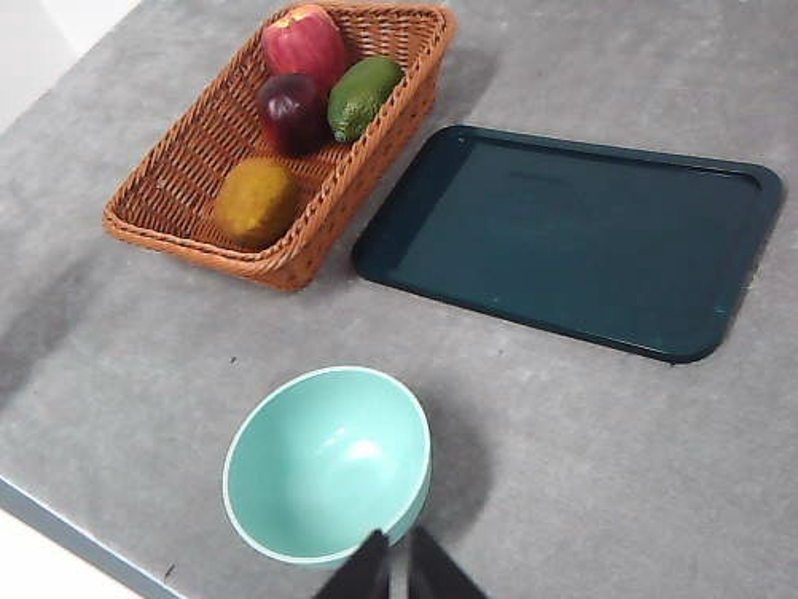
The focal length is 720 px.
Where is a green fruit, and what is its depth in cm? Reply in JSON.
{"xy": [370, 80], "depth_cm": 56.3}
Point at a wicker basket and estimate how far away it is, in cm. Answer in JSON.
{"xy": [156, 211], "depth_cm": 59.0}
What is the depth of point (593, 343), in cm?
44.7
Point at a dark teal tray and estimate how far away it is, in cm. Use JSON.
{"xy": [621, 247], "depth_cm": 47.7}
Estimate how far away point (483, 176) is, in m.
0.55
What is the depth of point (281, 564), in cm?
42.8
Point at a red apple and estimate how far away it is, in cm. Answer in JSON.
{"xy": [303, 43], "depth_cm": 59.5}
